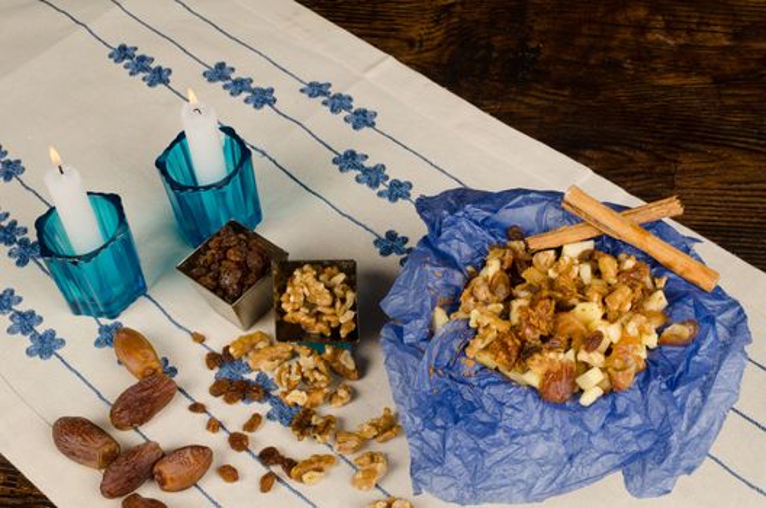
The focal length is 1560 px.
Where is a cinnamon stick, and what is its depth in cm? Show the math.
Pixel: (639, 238)
Opposite edges: (565, 195), (715, 283)
Span in pixels = √((715 − 565)² + (283 − 195)²) = 174 px
Actual span ≈ 9.6 cm
Depth = focal length × actual span ÷ span in pixels = 1560 × 9.6 ÷ 174 = 86.1 cm
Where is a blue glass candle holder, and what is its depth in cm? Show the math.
Pixel: (95, 267)
Opposite edges: (54, 208), (118, 314)
Span in pixels = √((118 − 54)² + (314 − 208)²) = 124 px
Actual span ≈ 7.4 cm
Depth = focal length × actual span ÷ span in pixels = 1560 × 7.4 ÷ 124 = 93.1 cm
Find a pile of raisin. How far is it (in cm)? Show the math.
Pixel: (229, 264)
Opposite edges: (196, 280), (260, 248)
Span in pixels = √((260 − 196)² + (280 − 248)²) = 72 px
Actual span ≈ 4.2 cm
Depth = focal length × actual span ÷ span in pixels = 1560 × 4.2 ÷ 72 = 91.0 cm
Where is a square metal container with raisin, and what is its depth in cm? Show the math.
Pixel: (250, 291)
Opposite edges: (224, 225), (251, 325)
Span in pixels = √((251 − 224)² + (325 − 225)²) = 104 px
Actual span ≈ 6.2 cm
Depth = focal length × actual span ÷ span in pixels = 1560 × 6.2 ÷ 104 = 93.0 cm
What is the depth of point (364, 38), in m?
1.096
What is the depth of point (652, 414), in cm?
82.5
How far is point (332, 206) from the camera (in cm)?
99.9
